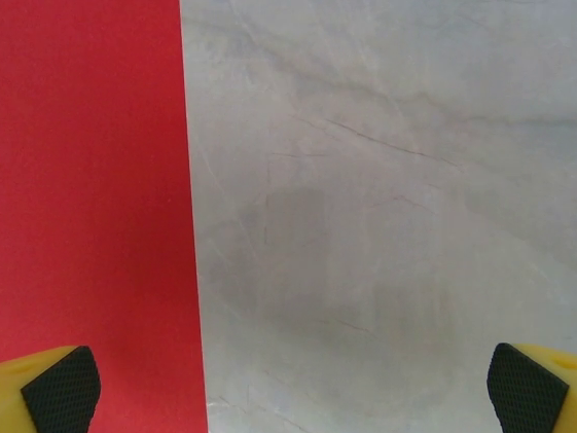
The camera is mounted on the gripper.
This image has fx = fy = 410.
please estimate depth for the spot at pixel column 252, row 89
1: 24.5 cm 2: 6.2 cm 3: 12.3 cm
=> 3
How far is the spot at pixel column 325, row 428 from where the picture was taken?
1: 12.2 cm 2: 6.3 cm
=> 1
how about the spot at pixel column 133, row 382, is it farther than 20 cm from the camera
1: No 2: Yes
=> 1
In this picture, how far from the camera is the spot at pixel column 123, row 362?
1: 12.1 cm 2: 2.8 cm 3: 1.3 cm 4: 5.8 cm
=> 1
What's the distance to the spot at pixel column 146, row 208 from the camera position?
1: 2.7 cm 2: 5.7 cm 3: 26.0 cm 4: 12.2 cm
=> 4
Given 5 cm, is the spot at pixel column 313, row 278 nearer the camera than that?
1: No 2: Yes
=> 1
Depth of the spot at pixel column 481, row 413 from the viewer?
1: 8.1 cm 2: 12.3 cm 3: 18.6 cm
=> 2
